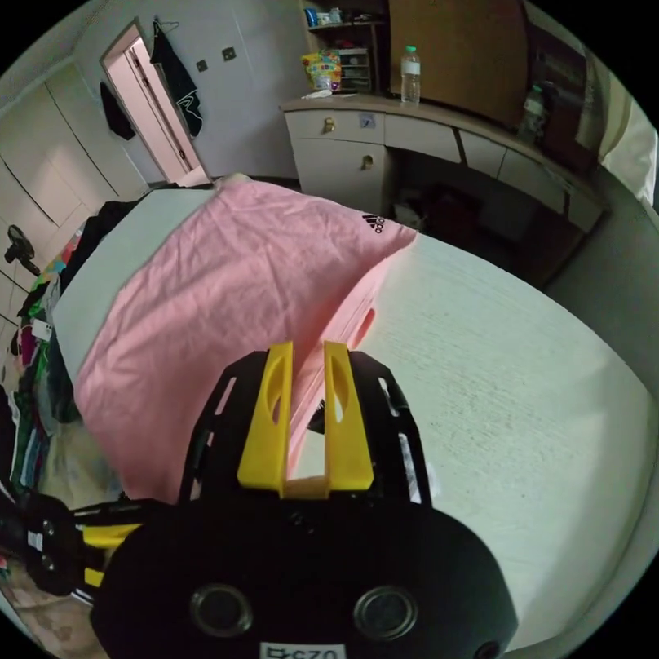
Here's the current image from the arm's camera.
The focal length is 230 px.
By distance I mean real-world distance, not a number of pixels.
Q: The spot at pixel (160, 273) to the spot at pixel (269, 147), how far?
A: 1.460 m
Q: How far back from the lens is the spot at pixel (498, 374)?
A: 0.177 m
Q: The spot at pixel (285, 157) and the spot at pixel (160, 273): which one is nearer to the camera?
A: the spot at pixel (160, 273)
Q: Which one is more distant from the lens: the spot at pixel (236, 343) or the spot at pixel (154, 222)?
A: the spot at pixel (154, 222)
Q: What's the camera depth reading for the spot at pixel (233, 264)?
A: 0.247 m
